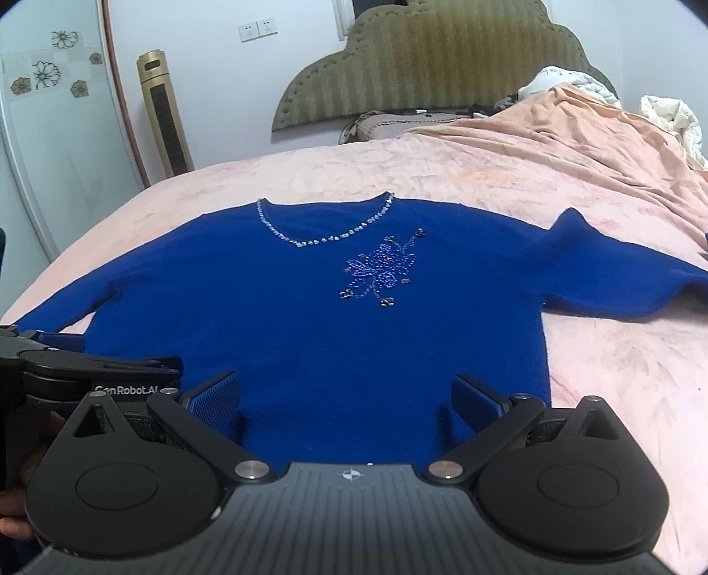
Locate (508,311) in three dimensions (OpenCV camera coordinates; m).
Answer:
(0.110, 0.011, 0.213)

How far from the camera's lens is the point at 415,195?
408 millimetres

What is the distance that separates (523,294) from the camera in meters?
0.219

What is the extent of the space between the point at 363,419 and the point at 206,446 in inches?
4.49

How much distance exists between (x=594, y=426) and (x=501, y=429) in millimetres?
34

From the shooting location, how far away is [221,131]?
135.2 centimetres

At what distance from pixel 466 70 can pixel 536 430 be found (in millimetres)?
1705

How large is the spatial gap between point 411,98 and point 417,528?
64.36 inches

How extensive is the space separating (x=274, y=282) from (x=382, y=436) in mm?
172

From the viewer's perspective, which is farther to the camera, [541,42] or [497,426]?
[541,42]

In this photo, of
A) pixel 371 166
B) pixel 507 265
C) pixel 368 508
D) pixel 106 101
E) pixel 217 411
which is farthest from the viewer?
pixel 106 101

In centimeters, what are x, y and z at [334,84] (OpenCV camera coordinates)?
(-7.5, -95.4, 126.7)

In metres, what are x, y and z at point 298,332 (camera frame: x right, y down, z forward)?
(-0.037, 0.026, 0.231)

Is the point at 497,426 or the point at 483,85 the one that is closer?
the point at 497,426

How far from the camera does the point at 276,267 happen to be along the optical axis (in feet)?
0.982

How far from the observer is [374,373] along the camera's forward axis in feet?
0.632

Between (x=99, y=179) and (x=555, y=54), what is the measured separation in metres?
2.340

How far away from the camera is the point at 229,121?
1.333m

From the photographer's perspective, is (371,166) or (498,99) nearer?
(371,166)

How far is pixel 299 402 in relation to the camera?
0.179 m

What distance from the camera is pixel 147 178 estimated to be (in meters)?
1.410

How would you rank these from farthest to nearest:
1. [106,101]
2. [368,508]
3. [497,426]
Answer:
[106,101]
[497,426]
[368,508]

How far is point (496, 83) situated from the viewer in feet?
4.226
